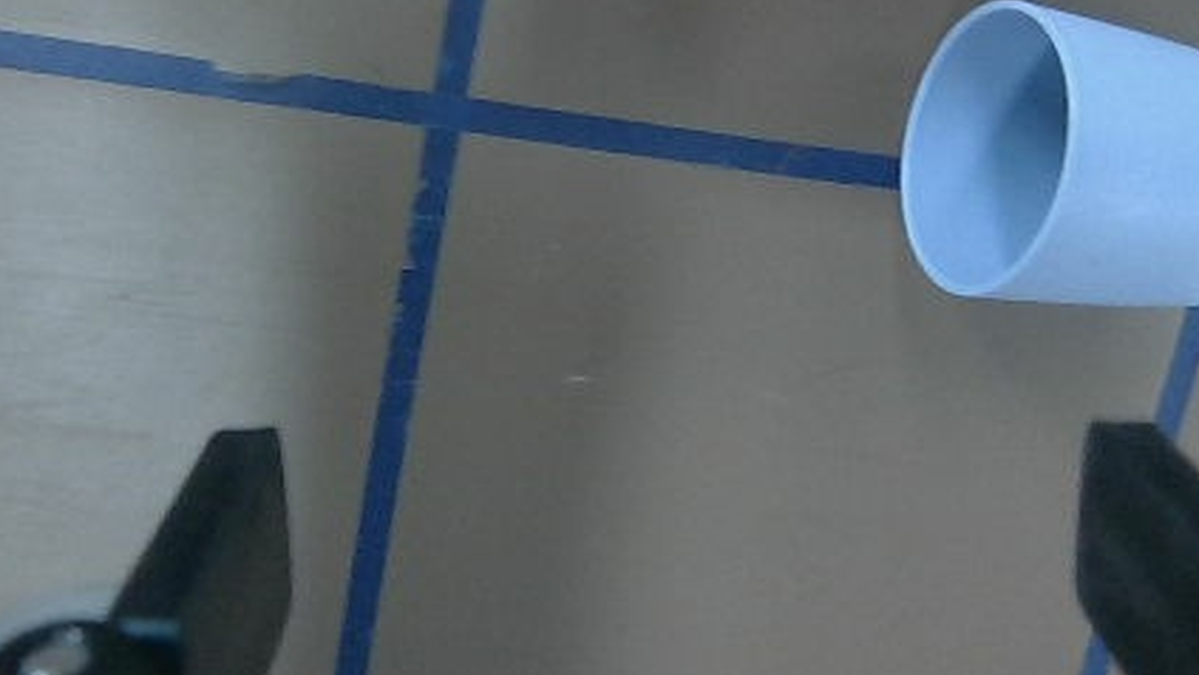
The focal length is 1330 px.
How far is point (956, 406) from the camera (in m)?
0.406
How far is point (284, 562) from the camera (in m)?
0.146
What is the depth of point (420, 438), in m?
0.385
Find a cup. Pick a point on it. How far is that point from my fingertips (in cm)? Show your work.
Where the fingertips would meet: pixel (679, 465), depth ≈ 15.9 cm
Cup: pixel (1087, 160), depth ≈ 31.1 cm
Ahead = object depth - fingertip depth = 31.1 - 15.9 = 15.2 cm
Right of the fingertips ≈ 10.7 cm
Down from the fingertips ≈ -3.5 cm
Total distance = √(ahead² + right² + down²) = √(15.2² + 10.7² + (-3.5)²) = 18.9 cm
